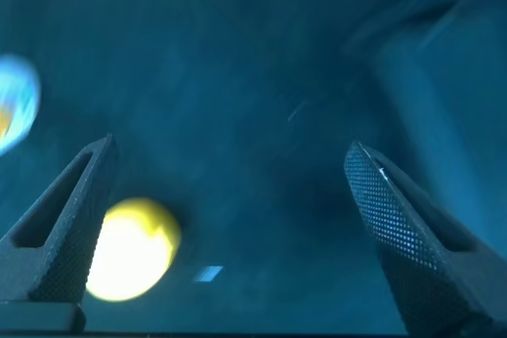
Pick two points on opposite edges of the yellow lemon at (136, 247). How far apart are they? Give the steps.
Real size: about 7.6 cm
Opposite edges: (122, 300), (150, 199)
Size in the image = sqrt((150 - 122)^2 + (300 - 199)^2) = 105 px
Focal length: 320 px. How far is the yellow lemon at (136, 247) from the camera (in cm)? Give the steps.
Distance from the camera = focal length * real size / size in the image = 320 * 7.6 / 105 = 23.2 cm
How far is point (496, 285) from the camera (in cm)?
6.9
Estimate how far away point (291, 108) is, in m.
0.206
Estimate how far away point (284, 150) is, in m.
0.219
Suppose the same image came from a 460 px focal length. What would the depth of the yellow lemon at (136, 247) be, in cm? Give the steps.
Distance from the camera = focal length * real size / size in the image = 460 * 7.6 / 105 = 33.3 cm
